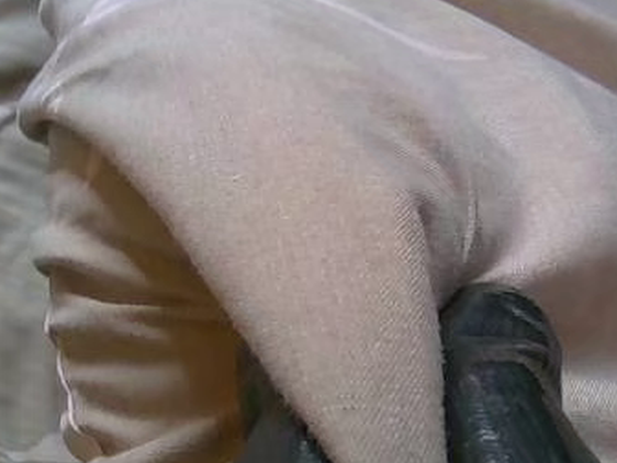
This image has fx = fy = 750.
Q: Depth estimate for the spot at pixel (355, 425), please. (Unit: inches)
A: Approx. 2.3 inches
Q: Compare the depth of the spot at pixel (313, 311) and the spot at pixel (560, 191); which is closer to the camera?
A: The spot at pixel (313, 311)
Q: Work out how far the spot at pixel (171, 21) is from the camera's viewpoint. (Unit: inches)
A: Approx. 4.9 inches
Q: What distance is the spot at pixel (414, 258) from the camera at? (Unit: inches)
A: Approx. 2.8 inches
Q: Between the spot at pixel (355, 425) and the spot at pixel (388, 289), what's the distance? (Unit: inches)
A: Approx. 0.5 inches
Q: How far off is the spot at pixel (138, 39) from whoever took this picture? (Unit: inches)
A: Approx. 4.9 inches
